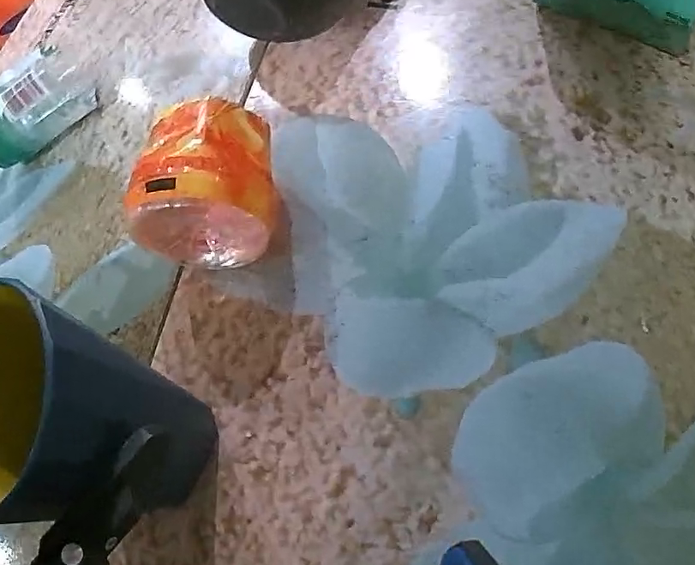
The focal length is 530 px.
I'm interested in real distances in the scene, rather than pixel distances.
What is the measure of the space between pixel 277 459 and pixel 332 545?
0.044 m

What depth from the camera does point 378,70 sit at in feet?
0.913

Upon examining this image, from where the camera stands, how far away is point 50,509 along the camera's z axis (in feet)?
0.401

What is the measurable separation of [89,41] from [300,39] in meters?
0.201

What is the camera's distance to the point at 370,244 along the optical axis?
0.239 m

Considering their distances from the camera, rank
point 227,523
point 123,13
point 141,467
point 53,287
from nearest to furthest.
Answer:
point 141,467, point 227,523, point 53,287, point 123,13

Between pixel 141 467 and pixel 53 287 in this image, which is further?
pixel 53 287

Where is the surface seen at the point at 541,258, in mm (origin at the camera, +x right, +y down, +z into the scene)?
(85, -13, 219)

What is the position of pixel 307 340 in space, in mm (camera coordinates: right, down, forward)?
(-18, 25, 228)

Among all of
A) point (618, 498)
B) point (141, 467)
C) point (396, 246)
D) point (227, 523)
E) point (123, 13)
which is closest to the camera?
point (141, 467)

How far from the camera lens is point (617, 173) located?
0.743 feet

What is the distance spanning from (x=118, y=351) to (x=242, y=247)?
0.081m

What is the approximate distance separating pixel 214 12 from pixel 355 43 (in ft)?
0.275

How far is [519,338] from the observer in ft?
0.684

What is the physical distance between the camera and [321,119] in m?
0.273

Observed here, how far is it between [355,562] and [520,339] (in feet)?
0.368

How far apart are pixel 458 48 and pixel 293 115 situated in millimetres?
102

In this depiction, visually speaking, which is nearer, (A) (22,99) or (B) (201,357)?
(B) (201,357)

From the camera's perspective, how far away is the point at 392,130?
0.260 m

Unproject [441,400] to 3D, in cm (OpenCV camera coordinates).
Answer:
(3.9, 4.6, 20.6)

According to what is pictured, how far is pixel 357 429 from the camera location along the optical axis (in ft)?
0.684

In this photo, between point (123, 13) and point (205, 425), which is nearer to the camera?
point (205, 425)

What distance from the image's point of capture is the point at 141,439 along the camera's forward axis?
0.468ft
